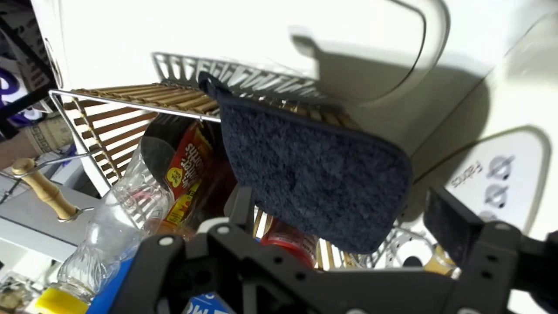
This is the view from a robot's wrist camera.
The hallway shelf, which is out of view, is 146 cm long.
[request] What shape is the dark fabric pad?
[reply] It is roughly a square with rounded corners.
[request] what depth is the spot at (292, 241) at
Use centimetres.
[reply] 36.1
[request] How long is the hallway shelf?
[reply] The hallway shelf is 146 cm long.
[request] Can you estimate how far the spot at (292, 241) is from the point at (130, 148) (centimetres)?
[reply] 24.4
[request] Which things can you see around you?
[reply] I can see a dark quilted pad, a wire rack, plastic bottles, a wooden-handled item, a white surface and black gripper parts.
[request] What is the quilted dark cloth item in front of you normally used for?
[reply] It looks like a pot holder, which is normally used to protect hands or surfaces from hot cookware.
